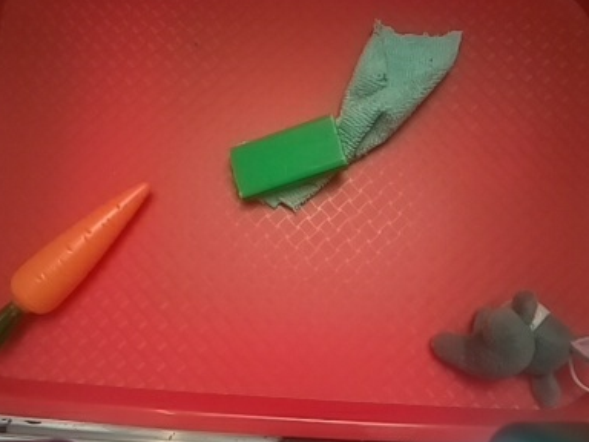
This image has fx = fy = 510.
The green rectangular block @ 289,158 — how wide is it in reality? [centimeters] Something like 3 centimeters.
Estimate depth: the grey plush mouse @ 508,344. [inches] The grey plush mouse @ 508,344 sits about 11 inches away.
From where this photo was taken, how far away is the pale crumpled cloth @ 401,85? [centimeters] It's 30 centimeters away.
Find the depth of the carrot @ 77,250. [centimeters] 29 centimeters, roughly.
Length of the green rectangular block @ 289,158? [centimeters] I make the green rectangular block @ 289,158 about 6 centimeters.
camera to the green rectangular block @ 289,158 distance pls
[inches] About 11 inches.
